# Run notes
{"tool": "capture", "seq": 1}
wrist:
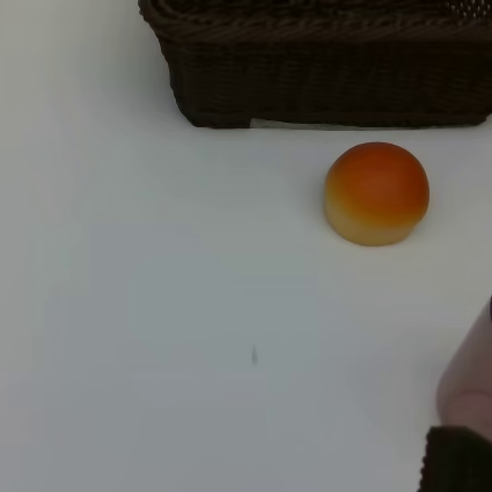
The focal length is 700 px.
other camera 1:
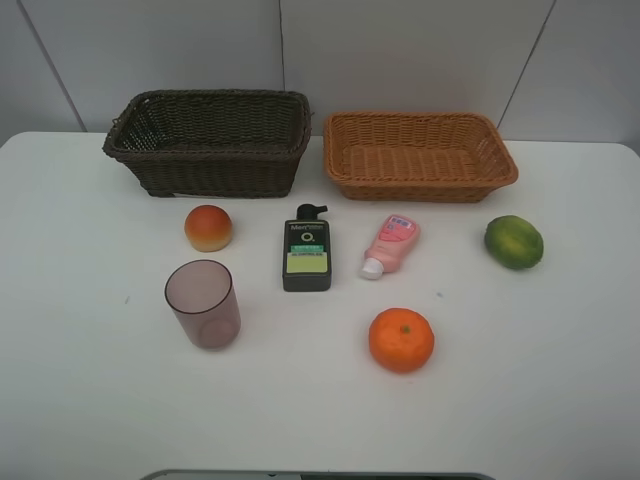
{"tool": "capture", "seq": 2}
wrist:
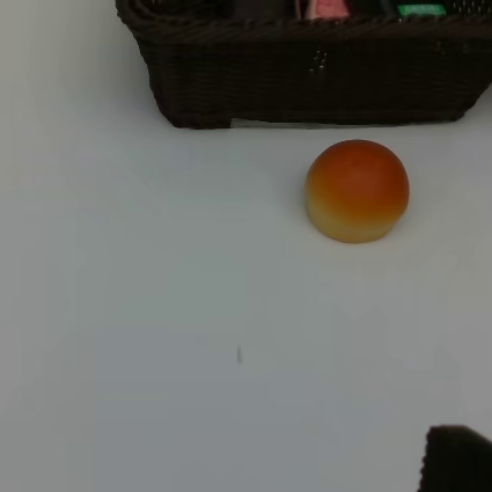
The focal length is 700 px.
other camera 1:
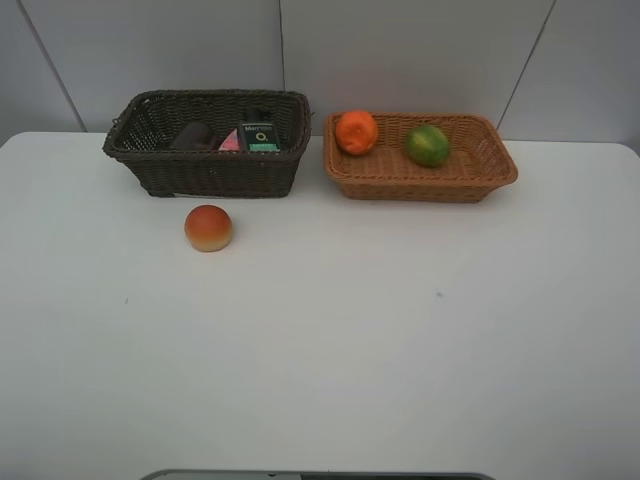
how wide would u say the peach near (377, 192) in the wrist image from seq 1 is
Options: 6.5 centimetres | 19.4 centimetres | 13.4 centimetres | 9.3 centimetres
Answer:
6.5 centimetres
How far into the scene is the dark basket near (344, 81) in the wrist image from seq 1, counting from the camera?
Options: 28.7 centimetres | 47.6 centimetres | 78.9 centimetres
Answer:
47.6 centimetres
